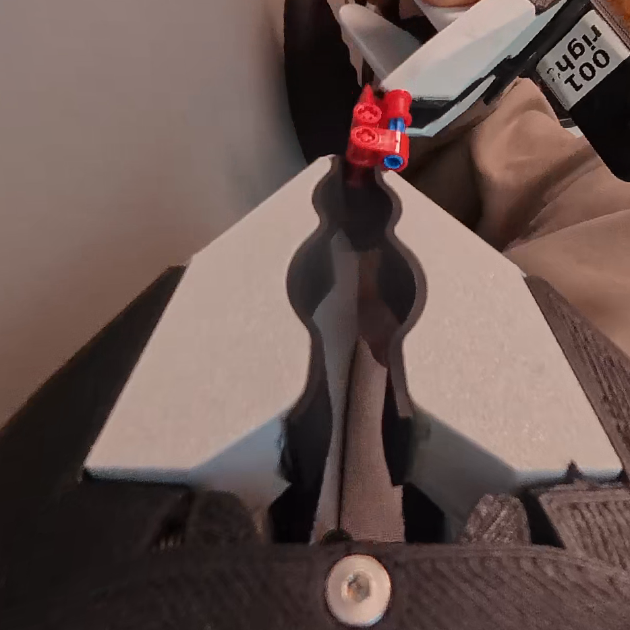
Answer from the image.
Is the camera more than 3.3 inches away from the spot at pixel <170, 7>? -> Yes
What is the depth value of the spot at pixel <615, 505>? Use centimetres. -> 6.3 centimetres
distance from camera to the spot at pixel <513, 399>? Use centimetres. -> 7.4 centimetres
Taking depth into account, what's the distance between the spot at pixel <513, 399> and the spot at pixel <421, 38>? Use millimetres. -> 179 millimetres
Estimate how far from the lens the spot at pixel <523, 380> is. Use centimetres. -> 7.6 centimetres
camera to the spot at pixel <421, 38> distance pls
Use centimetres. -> 20.1 centimetres
